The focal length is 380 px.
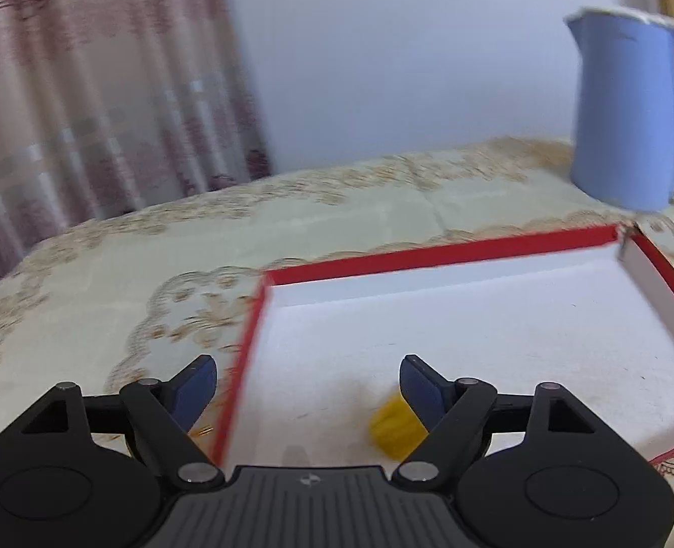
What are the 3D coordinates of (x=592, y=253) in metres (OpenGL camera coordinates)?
(0.216, 0.017, -0.264)

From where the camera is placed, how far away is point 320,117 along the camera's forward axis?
1.118 meters

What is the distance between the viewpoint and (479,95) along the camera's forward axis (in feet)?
3.003

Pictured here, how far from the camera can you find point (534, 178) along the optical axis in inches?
16.62

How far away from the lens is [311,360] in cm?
24.6

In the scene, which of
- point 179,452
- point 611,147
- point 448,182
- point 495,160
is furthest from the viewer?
point 495,160

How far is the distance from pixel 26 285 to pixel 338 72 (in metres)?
0.973

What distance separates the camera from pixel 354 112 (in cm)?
107.5

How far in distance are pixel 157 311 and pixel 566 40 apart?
1.077m

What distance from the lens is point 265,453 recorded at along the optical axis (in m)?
0.194

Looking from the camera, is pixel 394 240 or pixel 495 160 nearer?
pixel 394 240

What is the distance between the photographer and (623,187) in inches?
13.08

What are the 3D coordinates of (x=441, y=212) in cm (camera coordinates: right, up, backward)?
(11.1, 6.5, -38.6)

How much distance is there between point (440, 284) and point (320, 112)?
982 mm

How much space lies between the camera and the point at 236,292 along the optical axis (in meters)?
0.328

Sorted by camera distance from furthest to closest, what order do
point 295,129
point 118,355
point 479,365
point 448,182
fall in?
point 295,129 → point 448,182 → point 118,355 → point 479,365

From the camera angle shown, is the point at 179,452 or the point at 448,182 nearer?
the point at 179,452

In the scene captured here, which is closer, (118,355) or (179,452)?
(179,452)

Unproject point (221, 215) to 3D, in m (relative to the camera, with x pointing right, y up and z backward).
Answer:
(-0.149, 0.076, -0.469)

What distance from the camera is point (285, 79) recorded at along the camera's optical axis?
107.0cm

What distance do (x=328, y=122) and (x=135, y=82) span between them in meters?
0.597

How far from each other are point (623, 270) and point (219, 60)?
3.970 ft

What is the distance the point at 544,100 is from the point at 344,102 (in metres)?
0.597
